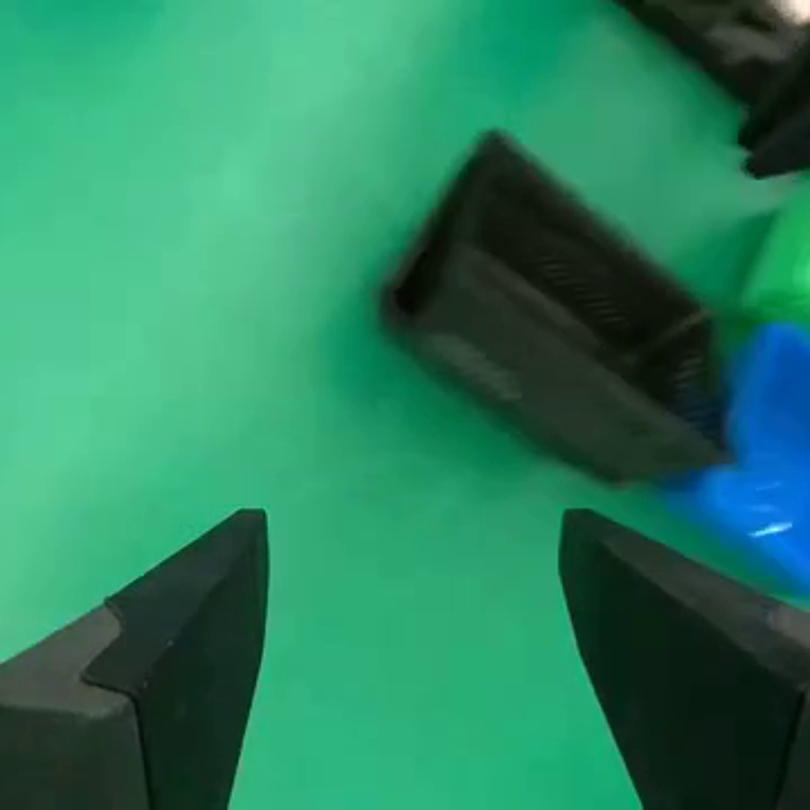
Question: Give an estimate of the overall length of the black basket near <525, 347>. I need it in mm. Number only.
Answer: 170

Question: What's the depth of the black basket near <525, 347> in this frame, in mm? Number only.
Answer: 313

